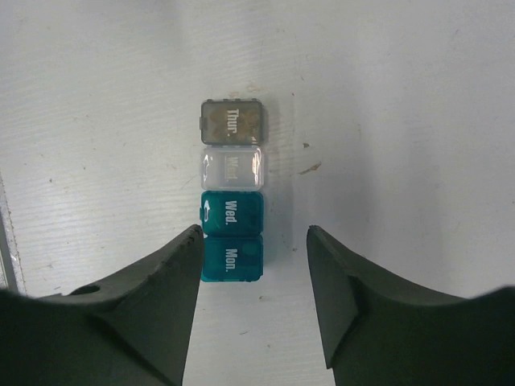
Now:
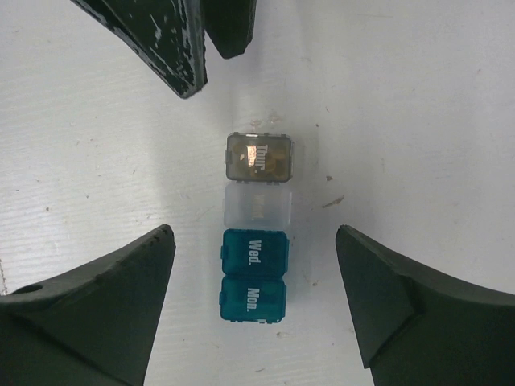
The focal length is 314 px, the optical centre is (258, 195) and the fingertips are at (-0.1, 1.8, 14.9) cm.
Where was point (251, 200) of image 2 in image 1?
[225, 162]
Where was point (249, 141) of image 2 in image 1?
[222, 106]
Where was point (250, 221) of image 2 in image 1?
[225, 182]
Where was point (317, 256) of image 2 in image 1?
[296, 222]
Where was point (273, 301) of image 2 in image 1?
[251, 261]
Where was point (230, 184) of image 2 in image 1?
[206, 148]
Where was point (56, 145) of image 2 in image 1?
[57, 122]
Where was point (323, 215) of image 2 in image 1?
[300, 181]
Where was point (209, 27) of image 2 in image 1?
out of view
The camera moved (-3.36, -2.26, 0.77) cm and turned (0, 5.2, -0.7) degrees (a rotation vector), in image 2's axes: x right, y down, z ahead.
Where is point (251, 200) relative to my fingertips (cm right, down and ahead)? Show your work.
Same point in image 1: (225, 162)
Lens distortion: small
Without the rotation = (225, 162) rotated by (0, -5.2, 0.7) degrees = (196, 161)
Disparity in x = 196 - 251 = -55 px
Pixels from centre = 196 - 258 = -62 px
Depth = (focal length * move right - pixels from centre * move ahead) / disparity = (314 * (-3.36) - (-62) * 0.77) / (-55) = (-1055.04 - (-47.74)) / (-55) = -1007.3 / (-55) = 18.3 cm
Right of the camera = (x - centre x) * depth / focal length = (251 - 258) * 18.3 / 314 = -0.4 cm
Down from the camera = (y - centre y) * depth / focal length = (200 - 195) * 18.3 / 314 = 0.3 cm
Offset = (right, down, depth) - fingertips = (-0.4, 0.3, 18.3) - (-0.1, 1.8, 14.9) = (-0.3, -1.5, 3.4) cm
Between the fingers? no
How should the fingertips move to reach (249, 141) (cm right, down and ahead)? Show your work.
Same point in image 1: (222, 106)
Lens distortion: small
Without the rotation = (222, 106) rotated by (0, -5.2, 0.7) degrees = (194, 104)
Disparity in x = 194 - 249 = -55 px
Pixels from centre = 194 - 258 = -64 px
Depth = (focal length * move right - pixels from centre * move ahead) / disparity = (314 * (-3.36) - (-64) * 0.77) / (-55) = (-1055.04 - (-49.28)) / (-55) = -1005.76 / (-55) = 18.3 cm
Right of the camera = (x - centre x) * depth / focal length = (249 - 258) * 18.3 / 314 = -0.5 cm
Down from the camera = (y - centre y) * depth / focal length = (141 - 195) * 18.3 / 314 = -3.1 cm
Offset = (right, down, depth) - fingertips = (-0.5, -3.1, 18.3) - (-0.1, 1.8, 14.9) = (-0.4, -4.9, 3.4) cm
Between the fingers? no
